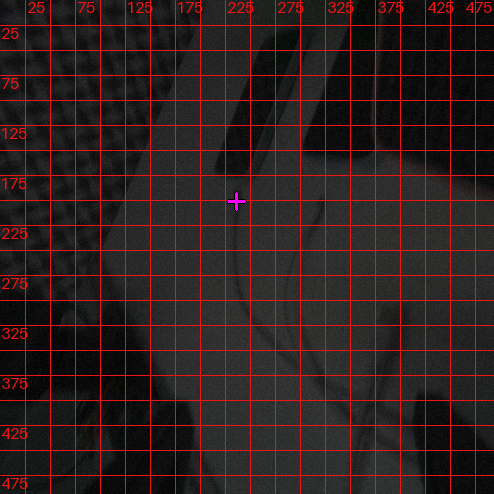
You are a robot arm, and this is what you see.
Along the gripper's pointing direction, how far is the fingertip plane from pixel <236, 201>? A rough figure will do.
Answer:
Around 21 cm forward.
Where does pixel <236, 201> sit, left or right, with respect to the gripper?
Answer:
Left, I think.
